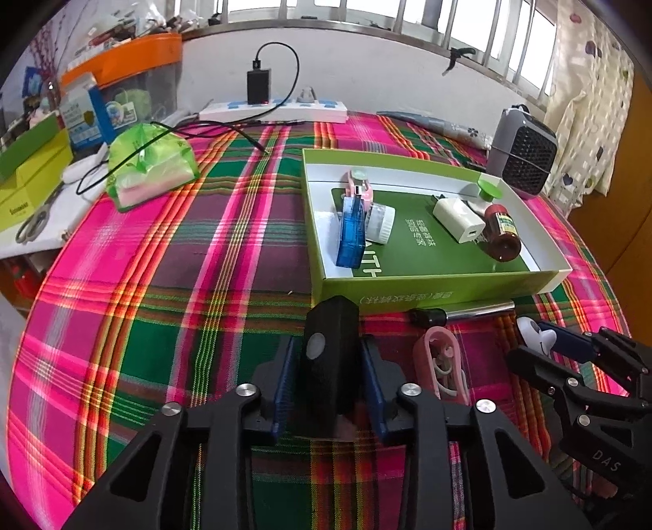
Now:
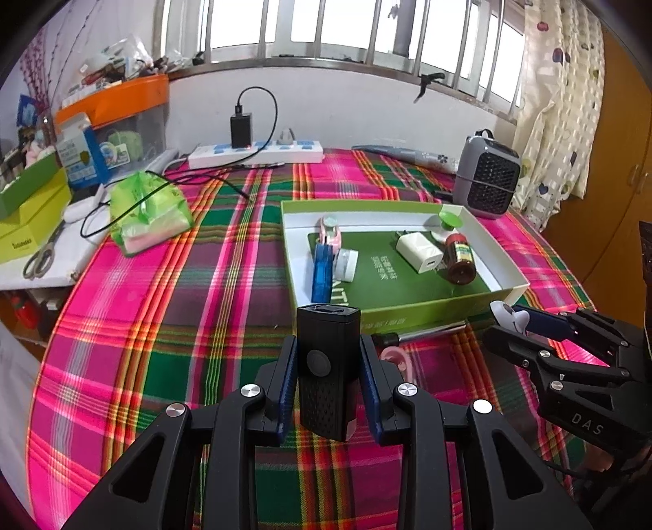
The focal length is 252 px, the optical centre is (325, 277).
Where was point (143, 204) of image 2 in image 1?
[142, 152]
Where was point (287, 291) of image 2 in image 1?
[306, 250]
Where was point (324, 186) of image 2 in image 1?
[349, 144]
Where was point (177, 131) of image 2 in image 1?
[190, 91]
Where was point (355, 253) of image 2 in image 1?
[392, 210]
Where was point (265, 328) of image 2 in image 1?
[276, 295]
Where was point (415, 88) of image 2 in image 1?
[444, 60]
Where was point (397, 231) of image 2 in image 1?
[433, 195]
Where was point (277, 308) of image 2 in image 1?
[292, 271]
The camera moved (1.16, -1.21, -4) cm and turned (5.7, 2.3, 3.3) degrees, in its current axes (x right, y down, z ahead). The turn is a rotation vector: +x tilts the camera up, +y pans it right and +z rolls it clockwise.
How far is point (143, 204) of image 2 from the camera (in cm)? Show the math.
Match in image 1: (142, 152)
Lens distortion: too large to triangulate
Estimated depth ≈ 21.3 cm
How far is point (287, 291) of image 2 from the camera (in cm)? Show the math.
Match in image 1: (306, 250)
Lens distortion: small
Without the rotation = (306, 250) rotated by (-5.7, -2.3, -3.3) degrees = (295, 277)
Disparity in y = 277 - 291 = -14 px
Pixels from centre = 277 - 277 = 0 px
Depth = (focal length * move down - pixels from centre * move ahead) / disparity = (252 * (-1.21) - 0 * (-4)) / (-14) = (-304.92 - 0) / (-14) = -304.92 / (-14) = 21.8 cm
